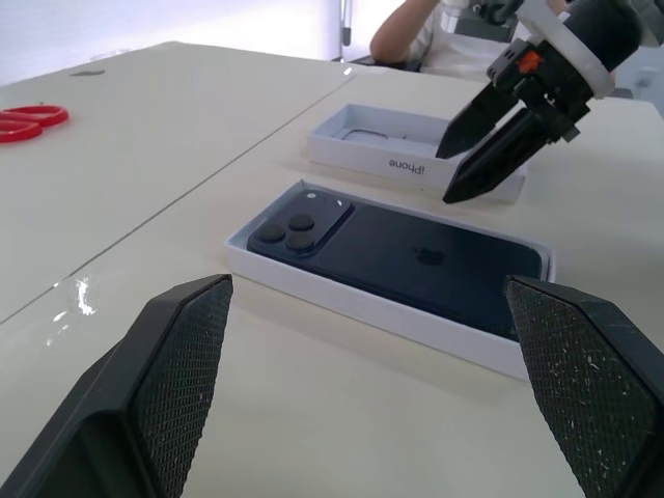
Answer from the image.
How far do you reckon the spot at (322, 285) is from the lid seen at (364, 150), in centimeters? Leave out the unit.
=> 16.1
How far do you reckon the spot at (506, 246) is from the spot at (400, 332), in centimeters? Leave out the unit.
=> 8.3
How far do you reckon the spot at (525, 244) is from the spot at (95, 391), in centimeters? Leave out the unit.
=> 22.5
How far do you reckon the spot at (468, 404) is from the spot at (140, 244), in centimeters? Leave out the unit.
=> 21.6
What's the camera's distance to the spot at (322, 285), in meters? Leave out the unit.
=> 0.208
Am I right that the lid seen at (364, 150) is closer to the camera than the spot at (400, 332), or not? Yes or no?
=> no
